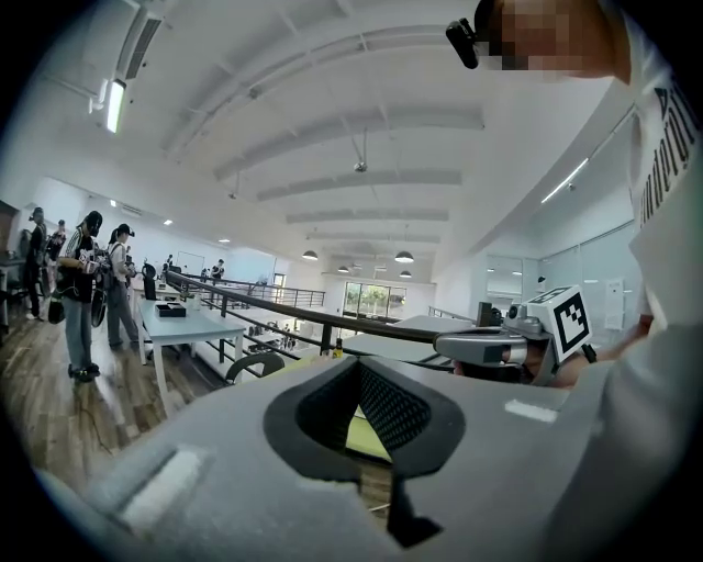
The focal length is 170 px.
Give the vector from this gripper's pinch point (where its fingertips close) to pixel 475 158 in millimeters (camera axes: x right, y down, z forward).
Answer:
(2020, -2040, 2003)

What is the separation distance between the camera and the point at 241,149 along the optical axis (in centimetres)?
249.8

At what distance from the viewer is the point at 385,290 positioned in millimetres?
6621

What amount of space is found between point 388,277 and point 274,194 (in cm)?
508.7

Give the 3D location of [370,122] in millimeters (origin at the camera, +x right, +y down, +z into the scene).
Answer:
(224, -2312, 1977)

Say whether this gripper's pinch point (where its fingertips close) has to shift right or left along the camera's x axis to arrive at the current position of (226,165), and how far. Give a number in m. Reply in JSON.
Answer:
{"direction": "left", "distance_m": 3.030}

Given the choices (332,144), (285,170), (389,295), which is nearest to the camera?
(332,144)

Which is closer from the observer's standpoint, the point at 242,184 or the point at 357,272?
the point at 242,184

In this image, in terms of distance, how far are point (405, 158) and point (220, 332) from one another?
3.805 m

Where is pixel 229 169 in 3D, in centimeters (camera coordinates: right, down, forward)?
(-303.6, -253.0, 299.9)

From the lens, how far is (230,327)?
1.244 m

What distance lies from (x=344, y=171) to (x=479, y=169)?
271.5cm

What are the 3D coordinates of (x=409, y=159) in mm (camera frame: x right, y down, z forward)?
(1037, -2251, 2774)

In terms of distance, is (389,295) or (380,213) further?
(389,295)

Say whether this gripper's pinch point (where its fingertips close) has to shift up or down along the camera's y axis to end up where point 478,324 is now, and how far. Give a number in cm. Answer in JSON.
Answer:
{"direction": "down", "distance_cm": 68.5}

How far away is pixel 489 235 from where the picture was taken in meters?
1.917

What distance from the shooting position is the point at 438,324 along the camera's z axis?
233.7 centimetres

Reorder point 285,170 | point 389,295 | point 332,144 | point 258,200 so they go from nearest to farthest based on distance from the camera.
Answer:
point 332,144 < point 285,170 < point 258,200 < point 389,295

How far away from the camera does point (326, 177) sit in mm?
3663

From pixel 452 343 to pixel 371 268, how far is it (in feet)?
22.015

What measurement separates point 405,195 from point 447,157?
1.523m

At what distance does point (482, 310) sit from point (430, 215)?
3.331 metres

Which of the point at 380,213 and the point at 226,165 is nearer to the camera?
the point at 226,165

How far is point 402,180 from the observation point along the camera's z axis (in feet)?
10.786

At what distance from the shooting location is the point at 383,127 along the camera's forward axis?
199.0cm

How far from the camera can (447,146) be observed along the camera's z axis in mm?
2205

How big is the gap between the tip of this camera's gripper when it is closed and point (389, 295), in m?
6.655
